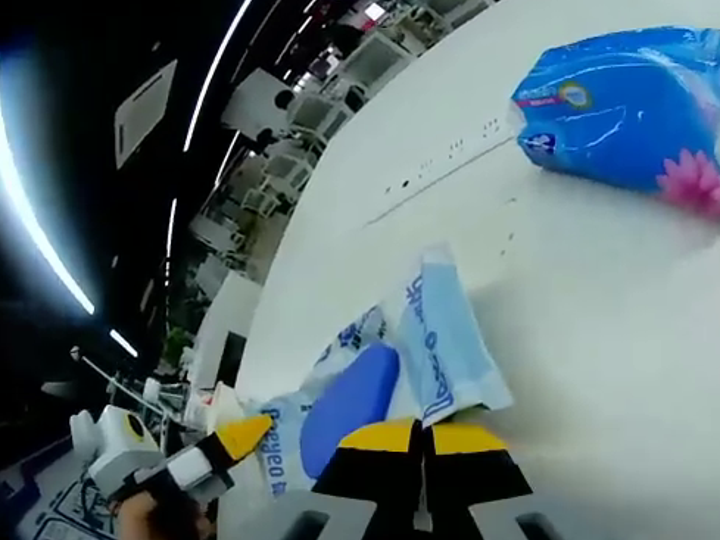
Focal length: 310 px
Q: Going by depth from the camera, is the spot at column 256, row 378 the nearer one relative to the spot at column 504, row 80?
A: No
Q: Not the pixel distance, the real one: how far is the spot at column 256, row 378 from the spot at column 231, row 365?
A: 1.6m
Q: Depth estimate for the spot at column 231, row 365, please.
A: 1.9m
